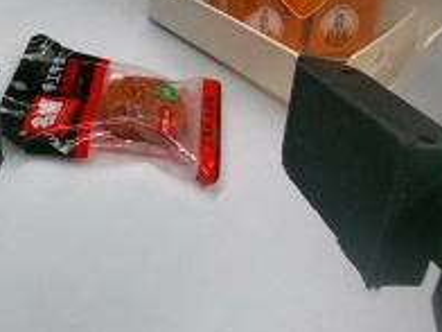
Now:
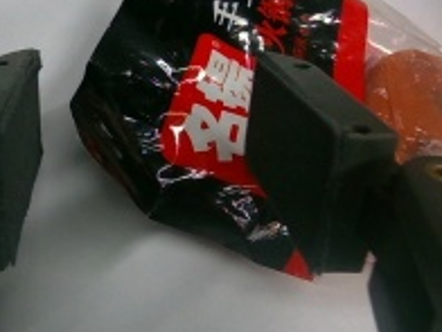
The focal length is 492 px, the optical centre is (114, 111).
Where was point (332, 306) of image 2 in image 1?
[104, 167]
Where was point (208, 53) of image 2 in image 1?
[40, 99]
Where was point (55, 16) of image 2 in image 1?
out of view
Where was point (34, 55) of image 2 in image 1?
on the gripper
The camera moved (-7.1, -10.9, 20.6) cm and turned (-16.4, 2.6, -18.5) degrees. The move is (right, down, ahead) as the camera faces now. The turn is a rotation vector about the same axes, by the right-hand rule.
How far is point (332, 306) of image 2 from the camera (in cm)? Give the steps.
Same point in image 1: (104, 167)
Lens distortion: small
Without the rotation = (104, 167) rotated by (16.4, -2.6, 18.5) degrees = (87, 18)
Parallax in y = 18 - 306 = -288 px
Pixels from centre = 18 - 111 = -93 px
Depth = (focal length · move down - pixels from centre · move ahead) / parallax = (492 · (-10.9) - (-93) · 20.6) / (-288) = (-5362.8 - (-1915.8)) / (-288) = -3447 / (-288) = 12.0 cm
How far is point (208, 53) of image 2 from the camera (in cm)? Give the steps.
Same point in image 1: (40, 99)
Lens distortion: small
Without the rotation = (40, 99) rotated by (16.4, -2.6, 18.5) degrees = (44, -74)
Parallax in x = 44 - 208 = -164 px
Pixels from centre = 44 - 114 = -70 px
Depth = (focal length · move right - pixels from centre · move ahead) / parallax = (492 · (-7.1) - (-70) · 20.6) / (-164) = (-3493.2 - (-1442)) / (-164) = -2051.2 / (-164) = 12.5 cm
